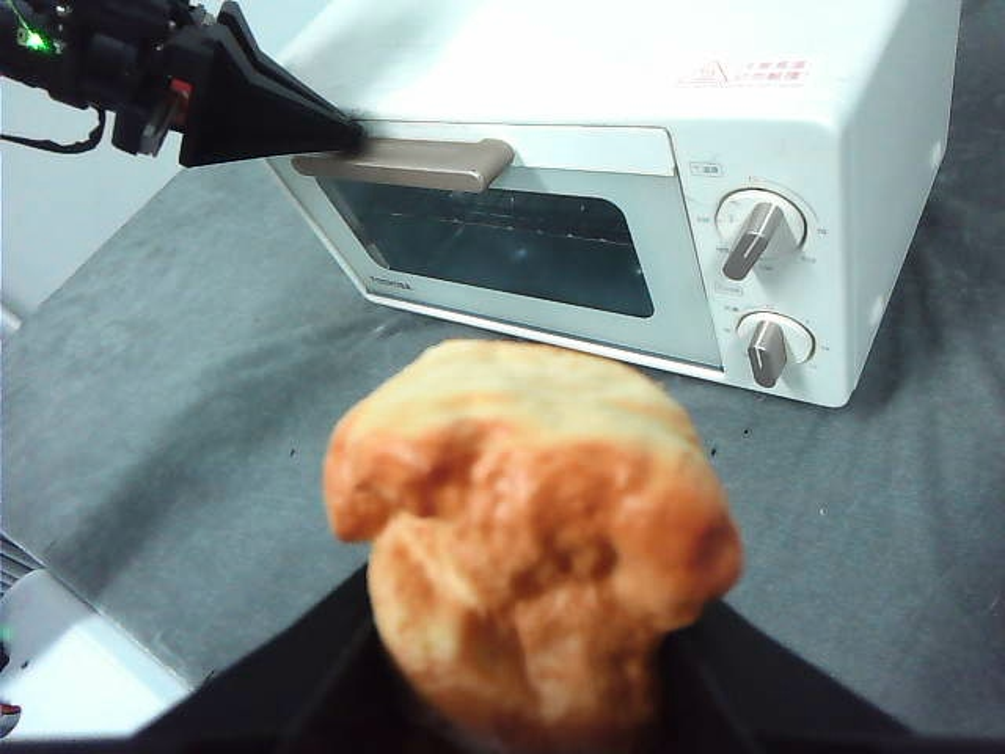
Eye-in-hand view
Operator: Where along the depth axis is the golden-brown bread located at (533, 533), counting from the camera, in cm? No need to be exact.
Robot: 8 centimeters
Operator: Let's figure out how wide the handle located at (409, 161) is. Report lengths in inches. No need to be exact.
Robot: 1 inch
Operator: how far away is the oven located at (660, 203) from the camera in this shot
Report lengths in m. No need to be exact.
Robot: 0.31 meters
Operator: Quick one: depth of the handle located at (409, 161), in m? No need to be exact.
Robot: 0.35 meters
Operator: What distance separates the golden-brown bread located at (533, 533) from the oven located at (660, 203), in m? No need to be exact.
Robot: 0.26 meters
